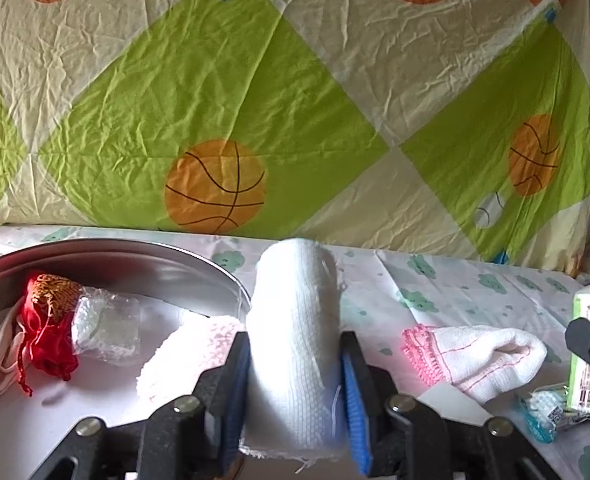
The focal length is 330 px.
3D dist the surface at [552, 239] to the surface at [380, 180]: 408 millimeters.
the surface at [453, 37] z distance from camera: 386 millimeters.
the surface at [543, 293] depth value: 430 millimeters.
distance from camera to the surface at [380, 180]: 478 millimeters.
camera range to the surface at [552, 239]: 522 millimeters.
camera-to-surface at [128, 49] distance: 356 millimeters.
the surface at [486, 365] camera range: 206 millimeters.
